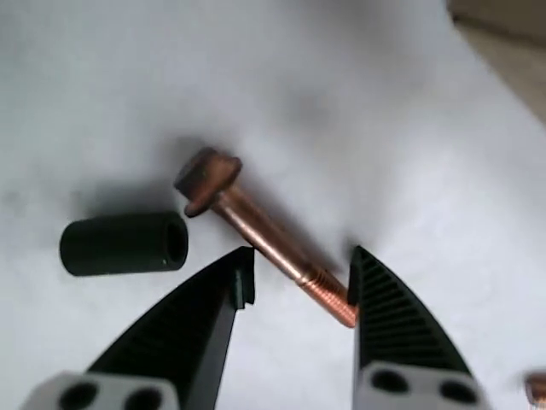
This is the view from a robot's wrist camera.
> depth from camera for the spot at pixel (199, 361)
83 mm
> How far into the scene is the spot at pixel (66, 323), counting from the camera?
153 mm
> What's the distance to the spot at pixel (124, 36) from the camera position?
97 mm
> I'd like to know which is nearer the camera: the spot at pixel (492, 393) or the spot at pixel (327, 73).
the spot at pixel (327, 73)
